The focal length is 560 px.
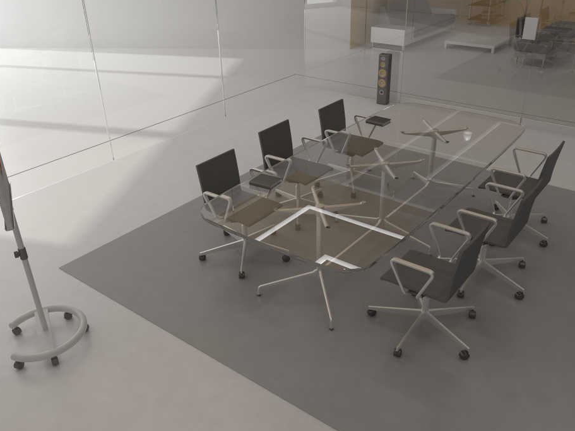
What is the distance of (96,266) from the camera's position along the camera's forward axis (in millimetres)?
4531

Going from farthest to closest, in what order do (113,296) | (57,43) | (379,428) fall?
(57,43) → (113,296) → (379,428)

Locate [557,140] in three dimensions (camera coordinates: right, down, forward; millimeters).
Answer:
(3227, -899, 6693)

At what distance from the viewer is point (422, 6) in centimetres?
732

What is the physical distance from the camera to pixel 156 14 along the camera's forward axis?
6413 mm

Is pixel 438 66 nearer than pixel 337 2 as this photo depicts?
Yes

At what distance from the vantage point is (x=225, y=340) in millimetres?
3706

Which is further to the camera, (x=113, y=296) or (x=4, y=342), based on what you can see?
(x=113, y=296)

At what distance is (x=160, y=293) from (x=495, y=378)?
2.39 meters

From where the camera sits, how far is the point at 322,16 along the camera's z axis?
328 inches

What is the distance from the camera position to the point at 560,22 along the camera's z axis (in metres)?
6.40

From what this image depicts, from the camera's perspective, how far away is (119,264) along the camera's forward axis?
4549 mm

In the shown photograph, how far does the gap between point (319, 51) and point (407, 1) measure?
1.63m

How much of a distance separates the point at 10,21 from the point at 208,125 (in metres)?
2.82

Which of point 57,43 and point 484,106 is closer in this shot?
point 57,43

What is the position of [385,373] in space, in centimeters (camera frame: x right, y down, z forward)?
(60, 96, 341)

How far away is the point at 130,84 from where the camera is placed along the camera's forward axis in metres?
6.40

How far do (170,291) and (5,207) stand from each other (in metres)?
1.53

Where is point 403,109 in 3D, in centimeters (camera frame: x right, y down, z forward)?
(116, -106, 558)

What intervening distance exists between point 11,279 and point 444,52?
5.83 m

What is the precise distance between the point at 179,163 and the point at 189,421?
12.3ft

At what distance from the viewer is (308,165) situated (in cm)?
441

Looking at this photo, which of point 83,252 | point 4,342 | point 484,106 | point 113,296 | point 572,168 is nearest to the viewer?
point 4,342
